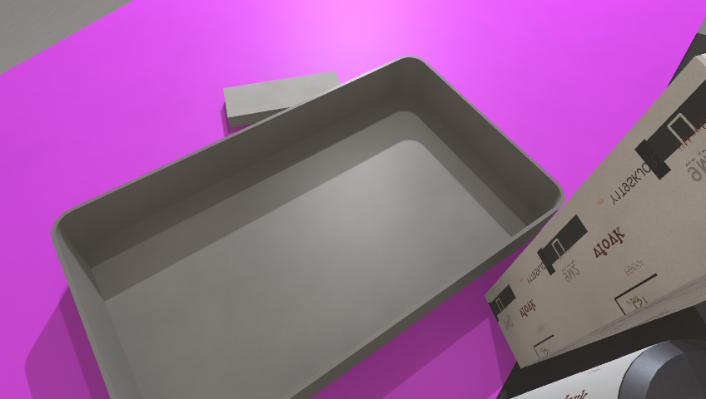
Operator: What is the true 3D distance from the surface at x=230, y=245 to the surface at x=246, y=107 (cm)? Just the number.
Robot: 10.8
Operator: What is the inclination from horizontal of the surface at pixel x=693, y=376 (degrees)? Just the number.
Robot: 0
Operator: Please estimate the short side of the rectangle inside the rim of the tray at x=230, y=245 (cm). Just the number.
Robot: 14.7
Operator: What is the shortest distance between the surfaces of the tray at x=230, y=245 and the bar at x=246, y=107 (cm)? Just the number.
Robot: 1.0
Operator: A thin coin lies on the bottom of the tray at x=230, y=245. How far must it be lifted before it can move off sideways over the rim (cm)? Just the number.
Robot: 3.6
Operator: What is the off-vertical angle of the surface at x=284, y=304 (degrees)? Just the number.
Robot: 90
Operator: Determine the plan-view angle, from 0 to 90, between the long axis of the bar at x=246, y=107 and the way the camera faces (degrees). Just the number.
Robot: 72
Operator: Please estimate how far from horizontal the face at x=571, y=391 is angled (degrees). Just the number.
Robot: 90
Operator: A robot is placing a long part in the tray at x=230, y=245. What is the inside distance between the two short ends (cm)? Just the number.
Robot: 25.3
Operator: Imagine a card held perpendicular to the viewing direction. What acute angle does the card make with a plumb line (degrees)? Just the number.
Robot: 59
